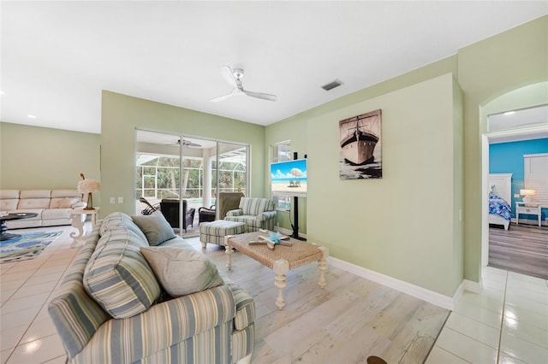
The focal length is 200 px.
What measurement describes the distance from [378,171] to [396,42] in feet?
5.42

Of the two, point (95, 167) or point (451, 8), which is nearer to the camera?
point (451, 8)

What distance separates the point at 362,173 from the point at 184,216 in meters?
4.07

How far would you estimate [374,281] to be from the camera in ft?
9.08

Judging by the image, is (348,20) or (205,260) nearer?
(205,260)

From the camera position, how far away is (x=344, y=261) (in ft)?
10.3

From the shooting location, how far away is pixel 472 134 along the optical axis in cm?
252

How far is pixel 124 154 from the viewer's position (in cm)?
413

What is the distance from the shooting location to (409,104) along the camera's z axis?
251 centimetres

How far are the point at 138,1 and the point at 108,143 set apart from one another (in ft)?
9.58

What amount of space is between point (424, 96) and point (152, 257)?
10.4ft

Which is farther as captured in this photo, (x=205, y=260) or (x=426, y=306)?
(x=426, y=306)

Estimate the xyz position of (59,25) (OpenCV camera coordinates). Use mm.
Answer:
(-2459, -1801, 2326)

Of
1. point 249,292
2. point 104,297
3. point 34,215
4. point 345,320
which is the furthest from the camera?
point 34,215

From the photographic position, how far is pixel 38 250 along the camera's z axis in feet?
12.6

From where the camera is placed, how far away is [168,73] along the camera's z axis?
10.8 ft

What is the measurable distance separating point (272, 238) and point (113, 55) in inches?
135

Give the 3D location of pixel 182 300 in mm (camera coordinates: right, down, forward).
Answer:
(-546, 710, 1215)

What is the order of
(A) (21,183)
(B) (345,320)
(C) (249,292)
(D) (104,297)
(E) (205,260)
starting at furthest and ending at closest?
(A) (21,183) → (C) (249,292) → (B) (345,320) → (E) (205,260) → (D) (104,297)

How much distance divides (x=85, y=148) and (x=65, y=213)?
2373 millimetres

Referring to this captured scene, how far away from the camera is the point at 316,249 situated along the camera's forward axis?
2650 mm

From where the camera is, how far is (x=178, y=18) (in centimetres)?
221

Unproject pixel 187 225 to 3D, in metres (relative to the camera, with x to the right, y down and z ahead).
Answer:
(-2.10, 1.06, 4.96)
